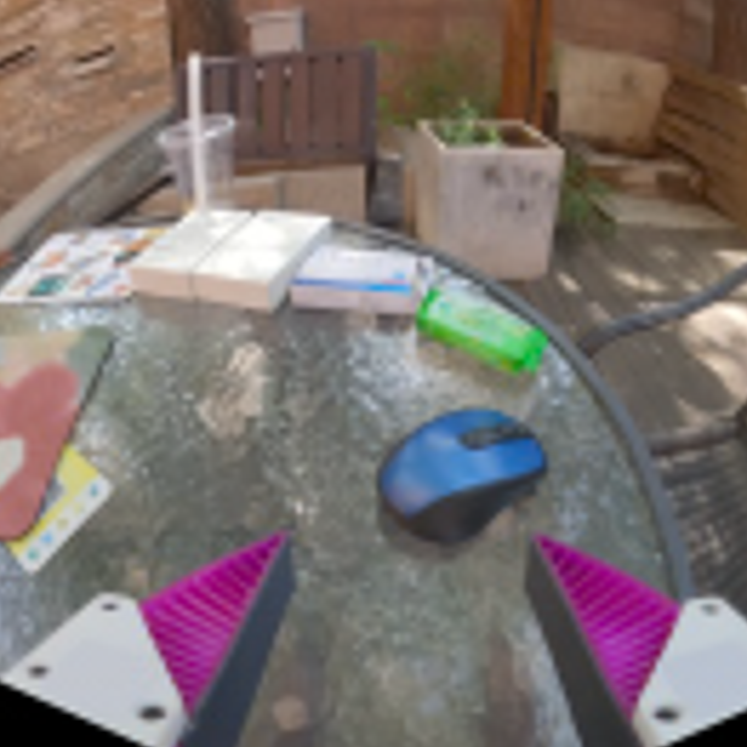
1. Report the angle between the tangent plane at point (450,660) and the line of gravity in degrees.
90
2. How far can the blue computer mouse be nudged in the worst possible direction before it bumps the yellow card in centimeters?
16
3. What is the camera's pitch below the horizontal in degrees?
43
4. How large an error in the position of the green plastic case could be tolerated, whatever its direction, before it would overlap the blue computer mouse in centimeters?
7
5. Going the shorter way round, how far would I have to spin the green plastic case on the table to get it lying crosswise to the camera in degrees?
34
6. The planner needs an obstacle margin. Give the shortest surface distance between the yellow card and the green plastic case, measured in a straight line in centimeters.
23
